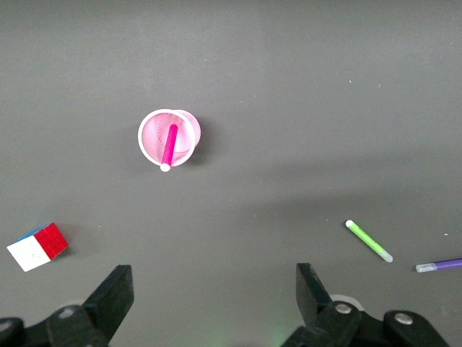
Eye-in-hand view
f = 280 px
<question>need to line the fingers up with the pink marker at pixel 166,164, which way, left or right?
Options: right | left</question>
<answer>left</answer>
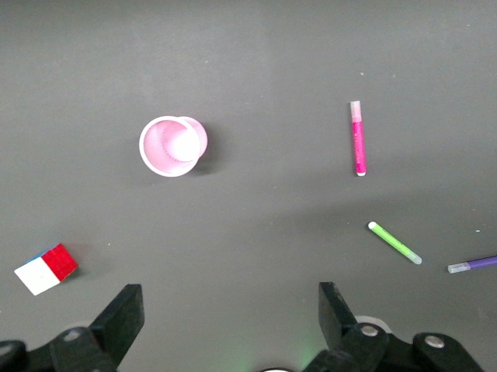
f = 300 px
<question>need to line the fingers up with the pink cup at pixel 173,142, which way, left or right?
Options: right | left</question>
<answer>left</answer>
